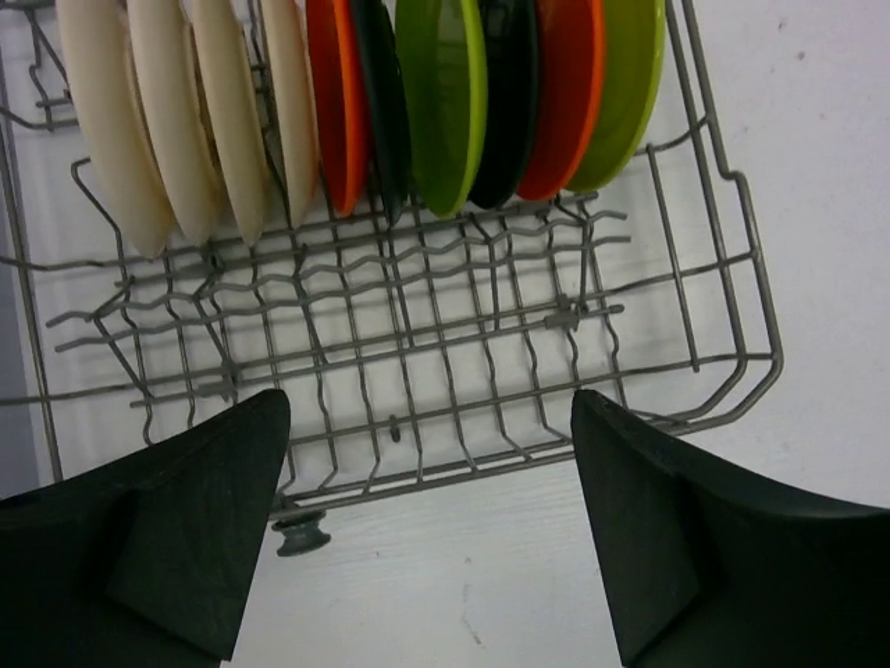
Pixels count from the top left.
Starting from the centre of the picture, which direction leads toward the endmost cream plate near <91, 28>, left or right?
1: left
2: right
1
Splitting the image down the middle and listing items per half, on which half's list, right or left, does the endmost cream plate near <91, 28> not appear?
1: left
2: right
2
